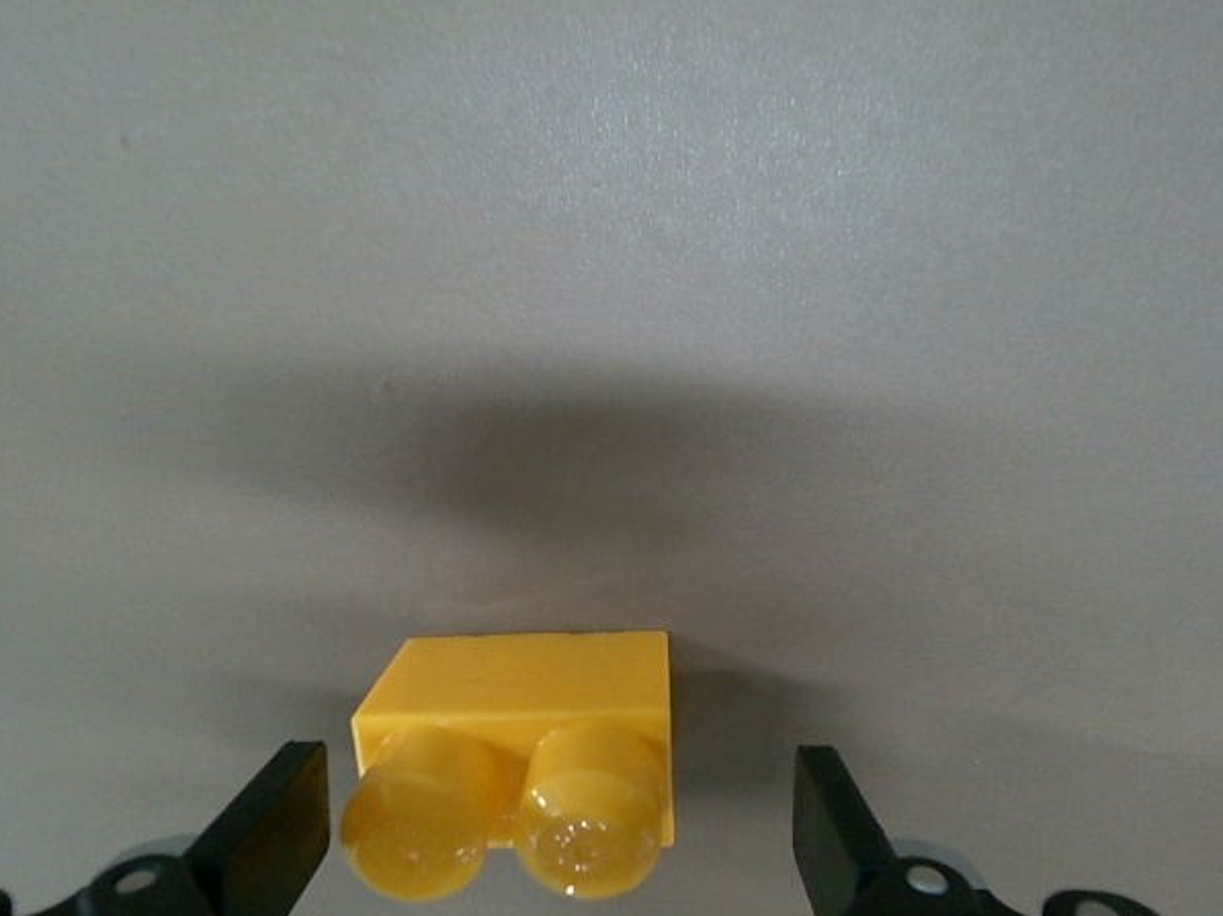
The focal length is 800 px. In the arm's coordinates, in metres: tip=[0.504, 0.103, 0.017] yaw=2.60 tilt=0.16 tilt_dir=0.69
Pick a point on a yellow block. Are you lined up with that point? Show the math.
Yellow block: at (517, 767)
Going straight down, the gripper lands at: (564, 764)
Gap right in the image: about -0.008 m
Gap up in the image: about 0.007 m
Image right, in the arm's axes = (cos(yaw), sin(yaw)) = (cos(2.60), sin(2.60)) = (-0.857, 0.516)
Image up, in the arm's axes = (-sin(yaw), cos(yaw)) = (-0.516, -0.857)
Move = gap right * image right + gap up * image up = -0.008 * (-0.857, 0.516) + 0.007 * (-0.516, -0.857) = (0.003, -0.010) m
Target = tip + move = (0.504, 0.103) + (0.003, -0.010) = (0.507, 0.093) m
Distance to move = sqrt(0.003^2 + (-0.010)^2) = 0.010 m
Lined up (within 0.02 m)? 0.010 < 0.02, so yes
